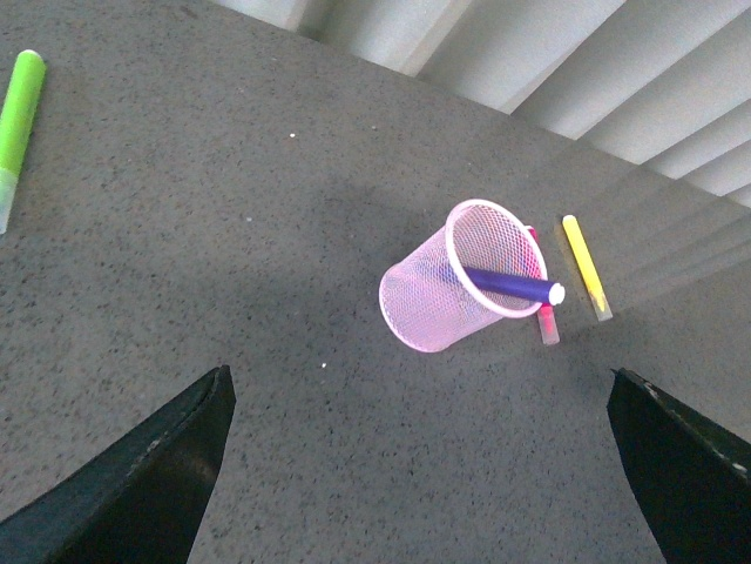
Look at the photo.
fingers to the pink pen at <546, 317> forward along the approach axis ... 30.6 cm
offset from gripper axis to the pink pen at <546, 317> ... Right: 16.0 cm, down: 18.5 cm
